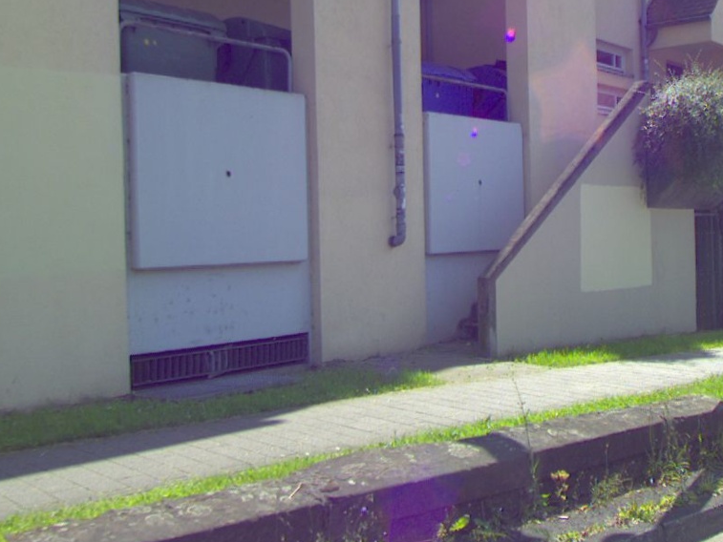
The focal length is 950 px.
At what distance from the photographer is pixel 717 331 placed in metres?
12.7

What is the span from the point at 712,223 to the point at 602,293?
3746 millimetres

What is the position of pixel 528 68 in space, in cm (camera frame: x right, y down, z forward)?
(220, -257, 1225)

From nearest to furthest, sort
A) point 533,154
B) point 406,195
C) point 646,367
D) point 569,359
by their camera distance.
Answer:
1. point 646,367
2. point 569,359
3. point 406,195
4. point 533,154

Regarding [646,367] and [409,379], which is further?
[646,367]

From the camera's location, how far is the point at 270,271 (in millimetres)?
9242

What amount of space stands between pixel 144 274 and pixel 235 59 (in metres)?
2.82

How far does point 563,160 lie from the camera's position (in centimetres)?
1285

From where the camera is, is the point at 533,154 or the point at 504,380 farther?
the point at 533,154

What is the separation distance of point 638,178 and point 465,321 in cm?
329

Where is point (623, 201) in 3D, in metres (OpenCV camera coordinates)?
(3.45, -0.88, 12.23)

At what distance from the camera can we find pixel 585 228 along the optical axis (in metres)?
11.6

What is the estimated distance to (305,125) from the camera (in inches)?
368

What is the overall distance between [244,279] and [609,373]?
3549mm

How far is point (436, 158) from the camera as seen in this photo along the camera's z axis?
35.7ft

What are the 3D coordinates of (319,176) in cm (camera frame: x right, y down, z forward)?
(-41, -92, 953)

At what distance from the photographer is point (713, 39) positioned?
16.9 m

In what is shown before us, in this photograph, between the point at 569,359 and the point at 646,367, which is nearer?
the point at 646,367

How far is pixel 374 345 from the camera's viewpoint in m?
10.1

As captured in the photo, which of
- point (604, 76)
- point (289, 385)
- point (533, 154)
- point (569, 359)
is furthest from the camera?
point (604, 76)

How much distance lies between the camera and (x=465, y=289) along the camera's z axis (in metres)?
11.4

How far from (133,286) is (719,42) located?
13144 millimetres

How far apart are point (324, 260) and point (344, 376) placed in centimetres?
133
